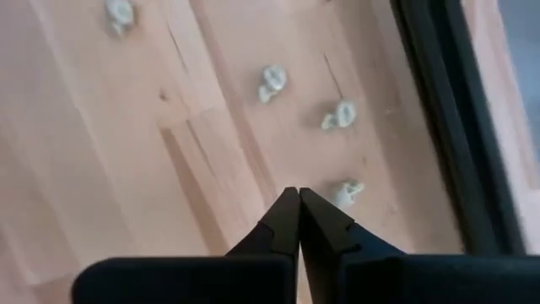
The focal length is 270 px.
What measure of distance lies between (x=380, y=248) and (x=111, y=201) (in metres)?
0.165

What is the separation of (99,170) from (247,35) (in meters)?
0.120

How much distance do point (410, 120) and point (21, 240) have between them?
0.253m

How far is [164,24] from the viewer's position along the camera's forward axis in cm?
14.8

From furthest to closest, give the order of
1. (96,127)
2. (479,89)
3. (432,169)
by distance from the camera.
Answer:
1. (96,127)
2. (432,169)
3. (479,89)

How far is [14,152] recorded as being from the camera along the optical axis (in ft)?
0.563

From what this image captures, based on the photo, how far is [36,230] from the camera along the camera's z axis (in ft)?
0.584

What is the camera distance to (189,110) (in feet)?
0.505

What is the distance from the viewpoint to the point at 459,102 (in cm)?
12.5

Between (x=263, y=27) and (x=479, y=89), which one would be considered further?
(x=263, y=27)

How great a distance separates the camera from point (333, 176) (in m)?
0.149

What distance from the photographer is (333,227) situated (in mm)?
71

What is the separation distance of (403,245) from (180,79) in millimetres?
154

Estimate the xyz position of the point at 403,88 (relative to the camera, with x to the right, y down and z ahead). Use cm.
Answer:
(6.5, -3.2, 13.7)

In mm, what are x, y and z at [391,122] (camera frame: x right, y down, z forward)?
(60, -15, 141)

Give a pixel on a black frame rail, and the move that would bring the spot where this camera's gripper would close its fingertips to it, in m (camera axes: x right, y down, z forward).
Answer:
[447, 127], offset (0.072, -0.030, 0.020)

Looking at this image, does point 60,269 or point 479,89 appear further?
point 60,269

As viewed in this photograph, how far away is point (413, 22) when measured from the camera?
4.96 inches
